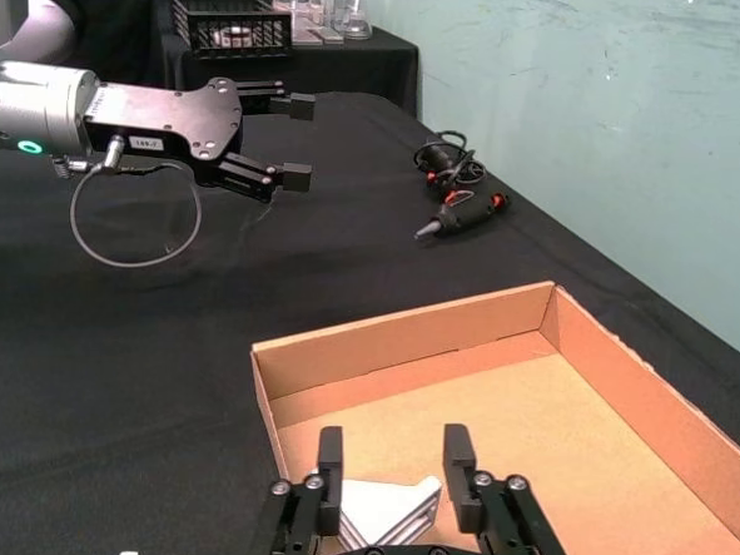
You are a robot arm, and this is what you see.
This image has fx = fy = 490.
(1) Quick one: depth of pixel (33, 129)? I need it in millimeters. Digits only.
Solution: 301
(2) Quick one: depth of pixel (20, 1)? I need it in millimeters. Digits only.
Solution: 267
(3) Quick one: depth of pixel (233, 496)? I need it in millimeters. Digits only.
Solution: 237
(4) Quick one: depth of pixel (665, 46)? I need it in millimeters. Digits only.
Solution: 643
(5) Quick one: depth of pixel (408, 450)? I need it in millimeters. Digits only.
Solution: 264
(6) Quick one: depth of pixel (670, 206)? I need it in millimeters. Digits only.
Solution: 676
